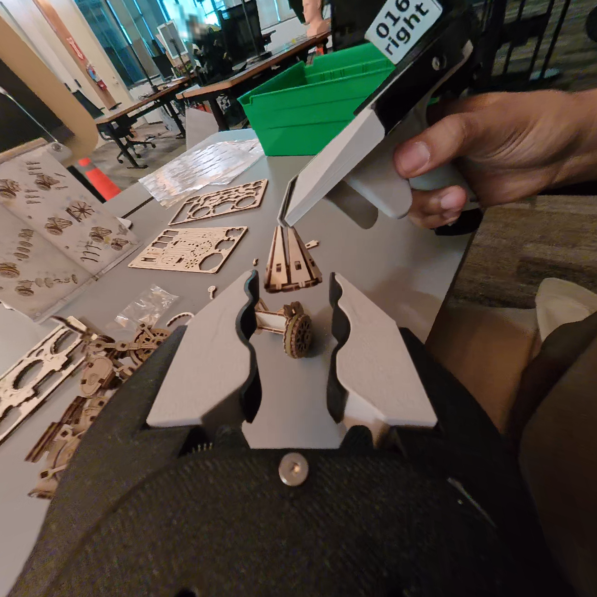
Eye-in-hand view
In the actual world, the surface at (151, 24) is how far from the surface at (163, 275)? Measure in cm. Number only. 758
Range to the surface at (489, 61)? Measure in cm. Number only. 167
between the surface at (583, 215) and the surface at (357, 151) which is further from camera surface at (583, 215)
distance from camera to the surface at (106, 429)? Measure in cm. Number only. 6
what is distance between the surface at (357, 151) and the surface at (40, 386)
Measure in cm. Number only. 36
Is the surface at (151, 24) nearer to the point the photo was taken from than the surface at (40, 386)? nope
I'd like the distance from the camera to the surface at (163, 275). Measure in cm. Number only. 33
